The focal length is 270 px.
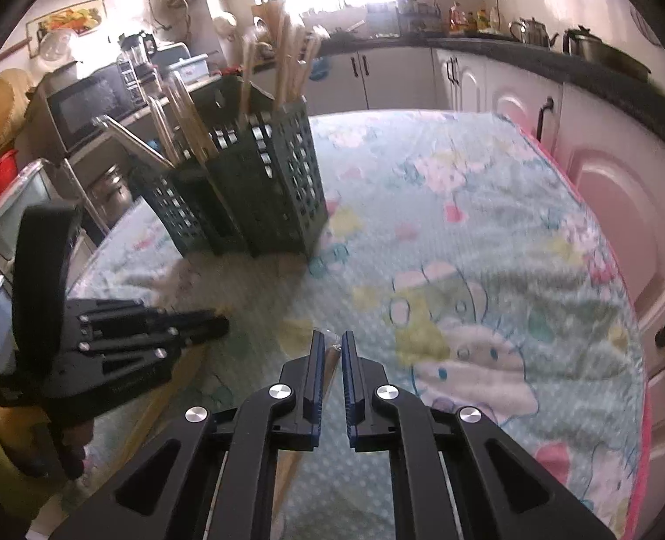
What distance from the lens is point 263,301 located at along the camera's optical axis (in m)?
0.209

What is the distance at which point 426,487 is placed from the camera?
0.040 meters

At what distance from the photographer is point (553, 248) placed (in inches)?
6.83

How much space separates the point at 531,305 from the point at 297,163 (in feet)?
0.673

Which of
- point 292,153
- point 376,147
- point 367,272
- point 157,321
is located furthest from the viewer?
point 376,147

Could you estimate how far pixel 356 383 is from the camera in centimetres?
8.4

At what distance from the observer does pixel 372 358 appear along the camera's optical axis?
160 mm

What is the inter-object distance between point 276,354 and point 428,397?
102 mm

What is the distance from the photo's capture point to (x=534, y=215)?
20.7cm

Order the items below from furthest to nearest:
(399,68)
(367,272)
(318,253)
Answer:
(399,68) → (318,253) → (367,272)

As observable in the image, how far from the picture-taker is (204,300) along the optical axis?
0.731ft

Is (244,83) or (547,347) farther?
(244,83)

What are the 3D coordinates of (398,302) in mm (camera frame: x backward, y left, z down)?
(-183, -46, 23)

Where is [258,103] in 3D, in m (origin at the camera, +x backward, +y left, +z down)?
(-0.203, 0.066, -0.151)

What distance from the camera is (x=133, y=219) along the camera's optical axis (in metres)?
0.410

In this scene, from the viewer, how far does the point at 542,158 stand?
0.280 m

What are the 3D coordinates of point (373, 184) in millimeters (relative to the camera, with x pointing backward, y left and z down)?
(-293, -47, -98)

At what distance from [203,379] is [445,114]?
573 mm

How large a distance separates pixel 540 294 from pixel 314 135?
0.434 meters

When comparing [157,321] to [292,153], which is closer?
[157,321]

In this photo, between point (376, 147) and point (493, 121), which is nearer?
point (376, 147)

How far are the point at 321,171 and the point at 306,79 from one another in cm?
16.7

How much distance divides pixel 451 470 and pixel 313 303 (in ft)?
0.510
